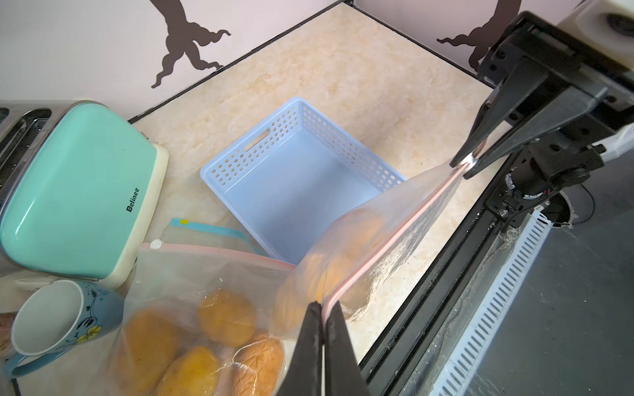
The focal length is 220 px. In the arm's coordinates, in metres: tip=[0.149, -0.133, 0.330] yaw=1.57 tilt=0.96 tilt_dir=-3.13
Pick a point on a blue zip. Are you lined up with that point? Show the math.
Blue zip: at (206, 228)
Spot straight below the gripper: (324, 315)
Error right in the image ≈ -0.229 m
Error up in the image ≈ 0.142 m
Image right, in the arm's axes = (cos(yaw), sin(yaw)) = (cos(1.57), sin(1.57)) = (0.001, 1.000)
Image up, in the arm's axes = (-sin(yaw), cos(yaw)) = (-1.000, 0.001)
Move = error right × image right + error up × image up = -0.229 × (0.001, 1.000) + 0.142 × (-1.000, 0.001) = (-0.142, -0.229) m
New position = tip + move = (0.149, -0.133) + (-0.142, -0.229) = (0.007, -0.362) m
Length of the move = √((-0.142)² + (-0.229)²) = 0.269 m
Lined up (within 0.02 m)? 0.269 ≥ 0.02, so no
